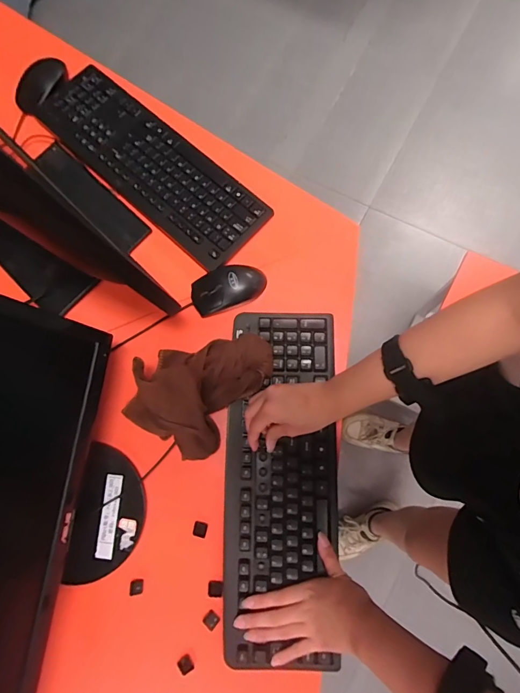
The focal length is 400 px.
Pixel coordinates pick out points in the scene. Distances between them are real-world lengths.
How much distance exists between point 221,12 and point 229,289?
6.256 feet

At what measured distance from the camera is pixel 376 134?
5.102 ft

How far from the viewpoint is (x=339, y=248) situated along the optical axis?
60.1 centimetres

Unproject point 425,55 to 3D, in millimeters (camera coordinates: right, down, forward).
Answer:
(691, -1215, 1648)

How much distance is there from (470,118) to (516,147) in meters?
0.216

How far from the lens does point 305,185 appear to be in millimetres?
1511

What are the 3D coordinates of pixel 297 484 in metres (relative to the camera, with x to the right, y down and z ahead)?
(0.049, 0.180, 0.514)

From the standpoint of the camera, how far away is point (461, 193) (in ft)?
4.875

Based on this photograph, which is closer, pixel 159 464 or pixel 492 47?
pixel 159 464

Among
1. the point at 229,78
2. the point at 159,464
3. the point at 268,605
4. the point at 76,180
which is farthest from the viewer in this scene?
the point at 229,78

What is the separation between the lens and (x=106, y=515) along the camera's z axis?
1.765 feet

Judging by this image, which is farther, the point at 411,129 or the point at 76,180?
the point at 411,129

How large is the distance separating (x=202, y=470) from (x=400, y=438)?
83.1cm

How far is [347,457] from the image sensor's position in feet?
4.212

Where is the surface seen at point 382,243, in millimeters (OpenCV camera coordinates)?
(447, -378, 1446)

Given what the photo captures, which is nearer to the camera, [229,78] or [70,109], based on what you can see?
[70,109]

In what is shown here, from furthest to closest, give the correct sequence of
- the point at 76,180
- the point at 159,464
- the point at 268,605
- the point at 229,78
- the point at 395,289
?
the point at 229,78 > the point at 395,289 > the point at 76,180 > the point at 159,464 > the point at 268,605

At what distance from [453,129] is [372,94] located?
35.3cm

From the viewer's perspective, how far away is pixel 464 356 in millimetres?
359

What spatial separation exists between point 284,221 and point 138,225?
23.0 centimetres

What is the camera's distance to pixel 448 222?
146.4 centimetres

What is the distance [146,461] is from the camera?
551 mm

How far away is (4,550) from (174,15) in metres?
2.210
